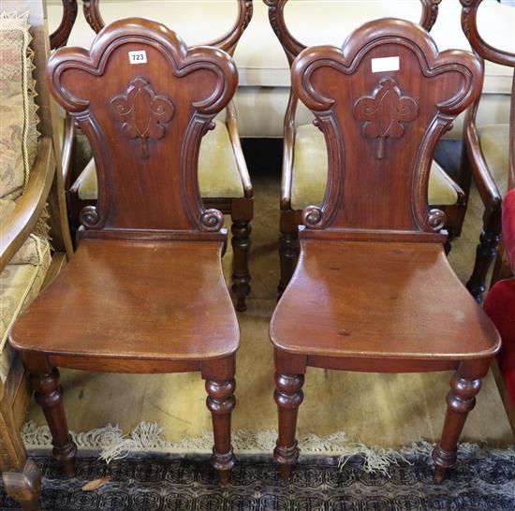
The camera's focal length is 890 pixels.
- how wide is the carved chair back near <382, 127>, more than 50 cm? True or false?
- false
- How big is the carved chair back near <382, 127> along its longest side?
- I'd put the carved chair back near <382, 127> at 46 cm.
